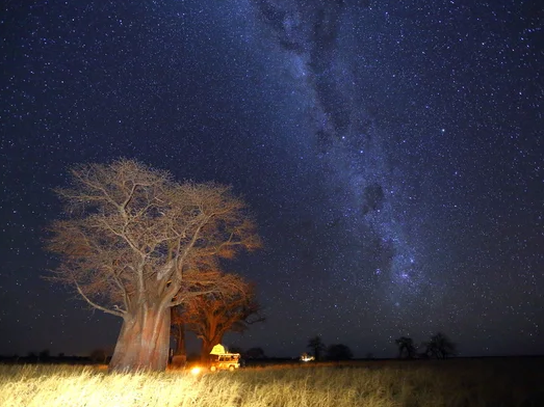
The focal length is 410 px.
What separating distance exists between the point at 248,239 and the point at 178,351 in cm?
2450

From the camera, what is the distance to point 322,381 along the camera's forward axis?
1307cm

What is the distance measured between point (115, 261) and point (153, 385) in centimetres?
1289

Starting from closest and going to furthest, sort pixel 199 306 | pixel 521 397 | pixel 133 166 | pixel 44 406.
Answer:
pixel 44 406
pixel 521 397
pixel 133 166
pixel 199 306

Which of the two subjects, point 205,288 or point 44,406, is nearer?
point 44,406

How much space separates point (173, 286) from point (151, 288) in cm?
117

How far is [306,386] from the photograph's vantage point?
10.6m

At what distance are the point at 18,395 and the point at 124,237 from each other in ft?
39.6

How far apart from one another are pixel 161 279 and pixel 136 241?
2.46m

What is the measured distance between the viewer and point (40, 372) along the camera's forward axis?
568 inches

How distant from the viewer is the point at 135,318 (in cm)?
1967

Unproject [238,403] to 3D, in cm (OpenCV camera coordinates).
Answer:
(-69, 413, 845)

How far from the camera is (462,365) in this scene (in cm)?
2254

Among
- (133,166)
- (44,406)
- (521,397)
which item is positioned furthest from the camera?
(133,166)

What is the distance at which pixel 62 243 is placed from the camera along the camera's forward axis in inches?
815

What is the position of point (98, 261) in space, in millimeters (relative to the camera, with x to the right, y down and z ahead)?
(-8469, 2825, 19914)

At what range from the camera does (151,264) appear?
64.7 feet

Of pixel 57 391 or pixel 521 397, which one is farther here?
pixel 521 397

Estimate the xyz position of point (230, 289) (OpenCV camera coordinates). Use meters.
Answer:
(-2.33, 4.77, 22.74)

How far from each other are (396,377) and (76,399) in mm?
11074

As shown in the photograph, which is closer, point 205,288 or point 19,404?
point 19,404

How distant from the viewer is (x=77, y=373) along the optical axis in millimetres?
13020

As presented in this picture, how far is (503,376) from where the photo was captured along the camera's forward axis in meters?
14.1
